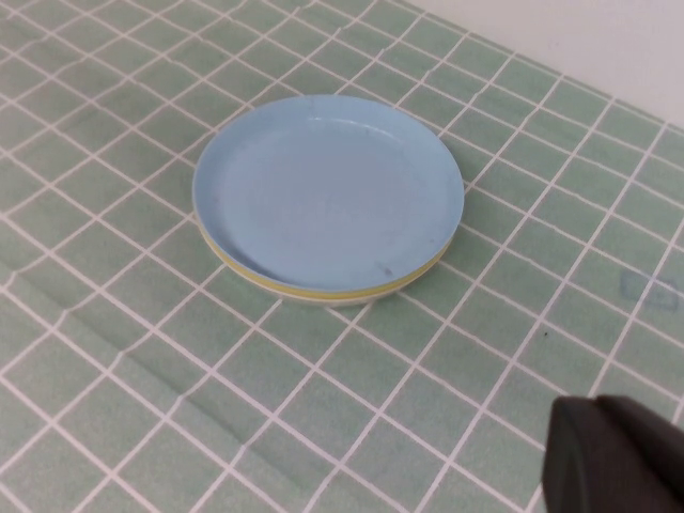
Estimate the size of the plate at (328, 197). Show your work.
True size ≈ 18.8 cm
Opposite edges: (193, 179), (460, 217)
Size in the image = √((460 − 193)² + (217 − 179)²) = 270 px
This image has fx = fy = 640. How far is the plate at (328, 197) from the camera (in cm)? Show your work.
Distance from the camera = focal length × true size / size in the image = 640 × 18.8 / 270 = 44.6 cm
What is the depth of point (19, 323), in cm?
40.6
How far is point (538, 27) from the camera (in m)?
0.568
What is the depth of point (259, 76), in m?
0.557
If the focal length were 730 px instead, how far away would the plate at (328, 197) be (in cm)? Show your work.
Distance from the camera = focal length × true size / size in the image = 730 × 18.8 / 270 = 50.8 cm
